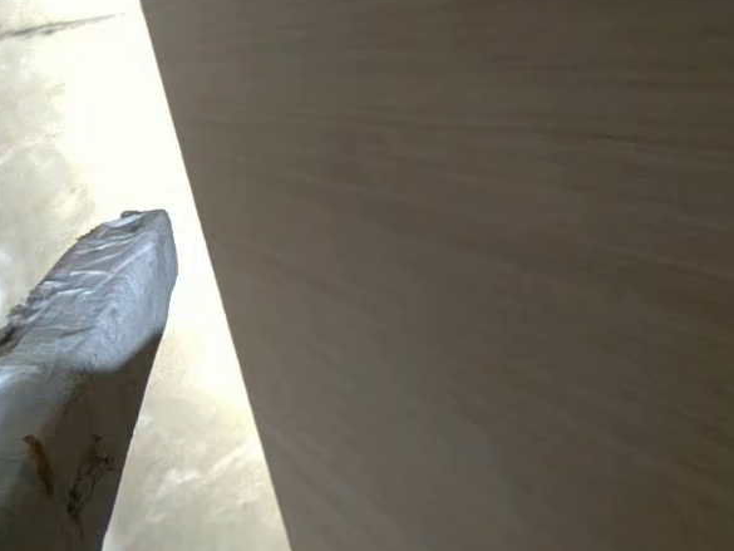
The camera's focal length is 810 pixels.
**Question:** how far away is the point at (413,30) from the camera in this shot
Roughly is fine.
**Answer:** Around 0.16 m

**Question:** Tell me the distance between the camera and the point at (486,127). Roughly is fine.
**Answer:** Around 0.16 m

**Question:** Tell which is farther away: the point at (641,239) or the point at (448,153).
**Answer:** The point at (448,153)

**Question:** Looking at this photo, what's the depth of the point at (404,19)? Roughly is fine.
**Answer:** Around 0.17 m

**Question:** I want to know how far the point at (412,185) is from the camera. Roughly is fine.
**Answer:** Around 0.18 m

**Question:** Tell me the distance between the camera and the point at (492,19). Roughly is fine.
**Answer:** Around 0.14 m

